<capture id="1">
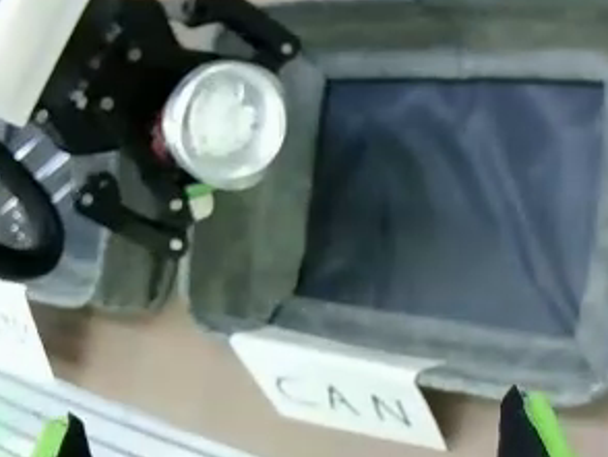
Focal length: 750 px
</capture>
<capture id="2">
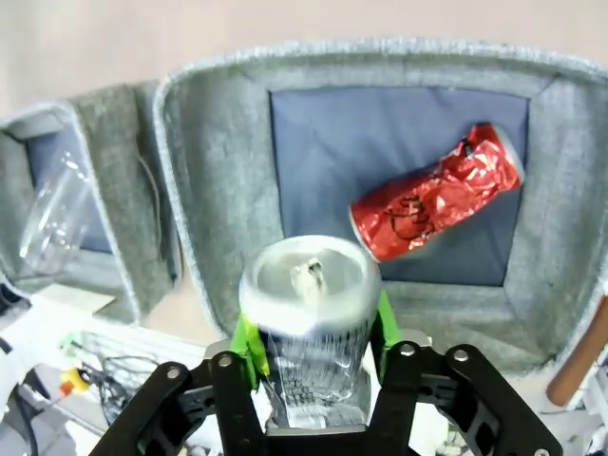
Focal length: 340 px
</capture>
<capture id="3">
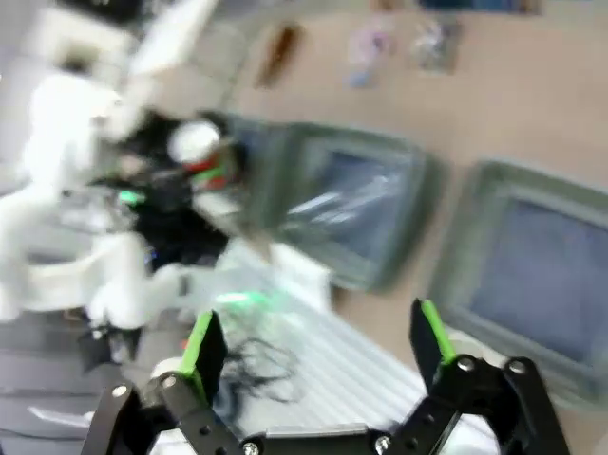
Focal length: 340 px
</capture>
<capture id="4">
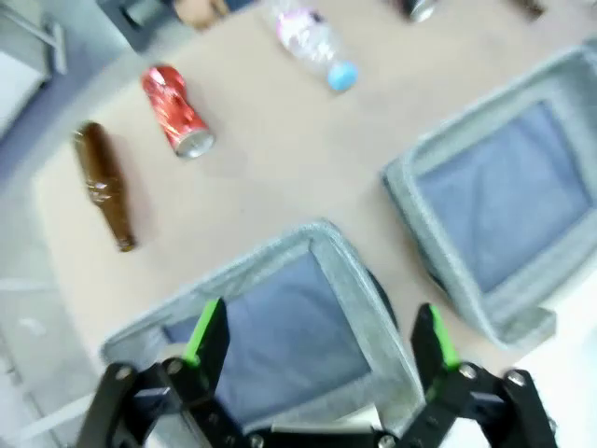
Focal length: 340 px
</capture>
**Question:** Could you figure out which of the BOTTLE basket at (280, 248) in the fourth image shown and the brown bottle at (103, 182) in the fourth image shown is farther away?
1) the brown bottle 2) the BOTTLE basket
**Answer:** 1

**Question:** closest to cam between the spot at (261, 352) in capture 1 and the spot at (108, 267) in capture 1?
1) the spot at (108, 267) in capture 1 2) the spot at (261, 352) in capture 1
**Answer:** 2

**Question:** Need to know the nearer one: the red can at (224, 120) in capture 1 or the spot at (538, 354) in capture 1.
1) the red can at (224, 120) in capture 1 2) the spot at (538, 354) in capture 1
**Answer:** 1

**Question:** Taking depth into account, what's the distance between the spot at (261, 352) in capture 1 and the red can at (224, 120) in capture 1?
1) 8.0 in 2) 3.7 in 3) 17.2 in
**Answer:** 1

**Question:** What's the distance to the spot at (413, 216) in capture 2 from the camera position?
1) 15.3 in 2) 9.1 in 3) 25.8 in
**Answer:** 2

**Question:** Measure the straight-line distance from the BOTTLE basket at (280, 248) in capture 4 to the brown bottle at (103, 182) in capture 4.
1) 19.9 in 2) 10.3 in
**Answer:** 2

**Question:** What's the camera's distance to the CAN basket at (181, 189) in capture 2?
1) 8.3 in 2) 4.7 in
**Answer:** 1

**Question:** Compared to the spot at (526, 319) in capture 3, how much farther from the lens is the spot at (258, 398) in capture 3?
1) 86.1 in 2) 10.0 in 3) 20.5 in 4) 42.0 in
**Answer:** 3

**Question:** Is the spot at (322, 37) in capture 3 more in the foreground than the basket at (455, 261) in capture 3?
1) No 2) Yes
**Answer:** 1

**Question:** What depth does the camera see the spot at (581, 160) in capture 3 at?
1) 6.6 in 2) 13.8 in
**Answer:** 2

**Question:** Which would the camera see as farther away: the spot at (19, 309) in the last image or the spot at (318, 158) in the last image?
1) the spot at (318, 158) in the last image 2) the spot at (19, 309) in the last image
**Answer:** 2

